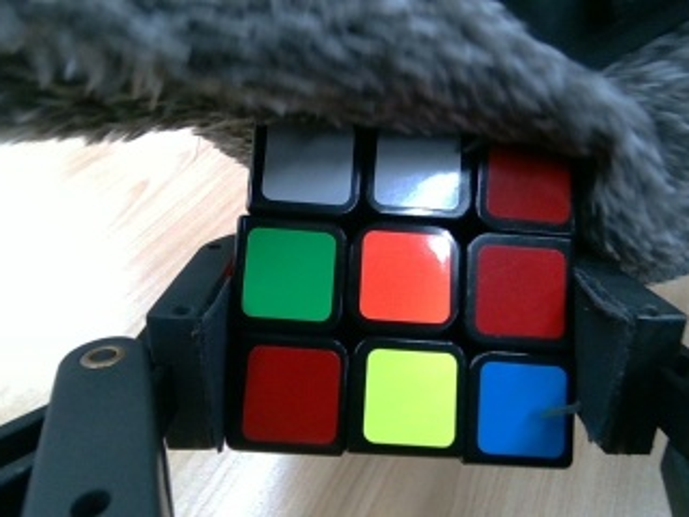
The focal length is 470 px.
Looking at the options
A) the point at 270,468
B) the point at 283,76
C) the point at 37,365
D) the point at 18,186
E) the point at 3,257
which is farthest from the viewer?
the point at 18,186

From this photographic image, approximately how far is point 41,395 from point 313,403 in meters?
0.165

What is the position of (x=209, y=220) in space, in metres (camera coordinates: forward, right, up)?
(0.264, -0.076, 0.021)

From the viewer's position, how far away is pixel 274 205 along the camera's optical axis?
0.085 metres

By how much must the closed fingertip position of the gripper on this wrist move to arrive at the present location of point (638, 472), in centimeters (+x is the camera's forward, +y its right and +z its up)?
(4.2, 8.9, -6.4)

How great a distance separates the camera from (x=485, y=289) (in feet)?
0.266

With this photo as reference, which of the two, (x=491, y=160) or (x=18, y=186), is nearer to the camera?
(x=491, y=160)

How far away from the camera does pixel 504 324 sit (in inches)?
3.15

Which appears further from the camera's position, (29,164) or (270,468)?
(29,164)

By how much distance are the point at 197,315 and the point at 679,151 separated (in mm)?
98

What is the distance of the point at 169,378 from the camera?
0.231 feet

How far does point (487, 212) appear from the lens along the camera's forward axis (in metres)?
0.084

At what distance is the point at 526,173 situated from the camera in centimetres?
8.5

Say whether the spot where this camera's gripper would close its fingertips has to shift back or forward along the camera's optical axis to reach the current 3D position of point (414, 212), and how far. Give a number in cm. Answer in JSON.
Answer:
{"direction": "back", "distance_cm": 2.9}

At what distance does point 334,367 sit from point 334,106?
0.048m

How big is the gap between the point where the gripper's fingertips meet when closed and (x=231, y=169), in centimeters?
21.3

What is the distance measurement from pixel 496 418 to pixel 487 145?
48mm

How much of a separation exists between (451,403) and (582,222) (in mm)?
42

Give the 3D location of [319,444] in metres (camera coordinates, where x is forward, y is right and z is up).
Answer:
(0.079, -0.004, -0.032)

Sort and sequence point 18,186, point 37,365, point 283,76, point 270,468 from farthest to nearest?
point 18,186
point 37,365
point 270,468
point 283,76

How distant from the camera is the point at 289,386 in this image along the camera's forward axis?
3.16 inches

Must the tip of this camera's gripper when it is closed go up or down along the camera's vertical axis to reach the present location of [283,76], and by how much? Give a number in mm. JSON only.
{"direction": "up", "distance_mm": 39}

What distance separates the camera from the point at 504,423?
3.07 inches

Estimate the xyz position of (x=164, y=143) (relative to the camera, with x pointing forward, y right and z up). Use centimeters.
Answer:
(32.7, -12.6, 8.1)

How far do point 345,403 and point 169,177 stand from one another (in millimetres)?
256

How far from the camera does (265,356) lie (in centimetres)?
8.1

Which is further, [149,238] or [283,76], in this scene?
[149,238]
